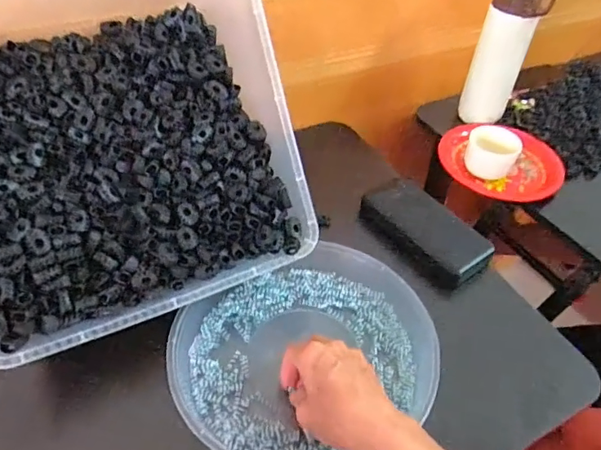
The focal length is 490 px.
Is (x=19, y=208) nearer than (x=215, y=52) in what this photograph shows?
Yes

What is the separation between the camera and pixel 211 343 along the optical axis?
0.47 m

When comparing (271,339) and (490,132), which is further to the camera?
(490,132)

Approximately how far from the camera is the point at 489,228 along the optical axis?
0.83m

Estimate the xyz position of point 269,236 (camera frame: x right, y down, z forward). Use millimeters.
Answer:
(-30, 11, 471)

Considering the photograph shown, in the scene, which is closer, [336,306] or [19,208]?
[19,208]

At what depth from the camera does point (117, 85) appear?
19.01 inches

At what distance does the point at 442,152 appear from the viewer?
703 mm

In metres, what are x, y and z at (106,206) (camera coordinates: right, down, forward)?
(-0.173, -0.016, 0.444)

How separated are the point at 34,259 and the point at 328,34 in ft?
1.62

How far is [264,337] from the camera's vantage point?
47.8cm

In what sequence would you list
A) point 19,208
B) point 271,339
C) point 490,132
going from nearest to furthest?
1. point 19,208
2. point 271,339
3. point 490,132

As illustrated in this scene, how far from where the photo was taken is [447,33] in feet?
2.39

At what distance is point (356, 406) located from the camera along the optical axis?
34.2cm

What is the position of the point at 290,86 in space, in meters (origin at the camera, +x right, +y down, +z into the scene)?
(-0.015, -0.203, 0.723)

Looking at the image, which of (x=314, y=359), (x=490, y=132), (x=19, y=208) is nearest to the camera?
(x=314, y=359)

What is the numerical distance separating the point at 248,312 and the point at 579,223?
1.481 ft

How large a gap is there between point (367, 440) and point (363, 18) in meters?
0.58

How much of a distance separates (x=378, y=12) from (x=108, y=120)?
42.6cm

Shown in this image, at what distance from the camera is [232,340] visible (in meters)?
0.47

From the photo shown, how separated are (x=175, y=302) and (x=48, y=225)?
125 mm

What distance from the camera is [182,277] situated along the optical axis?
448mm

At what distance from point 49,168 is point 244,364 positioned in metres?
0.25
